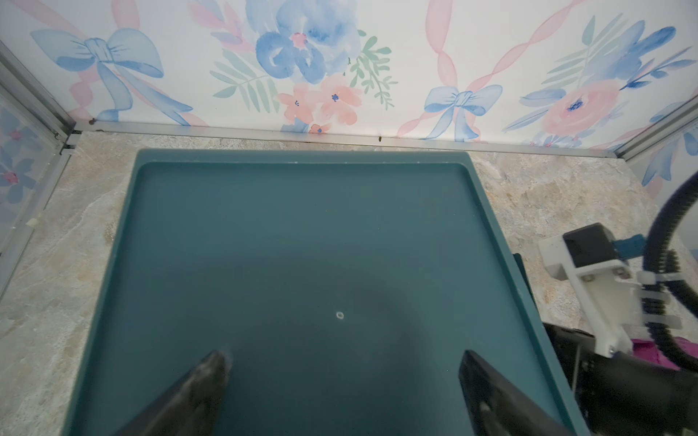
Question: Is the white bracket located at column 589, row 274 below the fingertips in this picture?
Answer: No.

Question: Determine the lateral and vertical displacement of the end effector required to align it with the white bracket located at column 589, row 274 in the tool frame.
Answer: Right: 19.2cm, then down: 3.2cm.

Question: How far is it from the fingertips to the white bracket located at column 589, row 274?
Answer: 21.4cm.

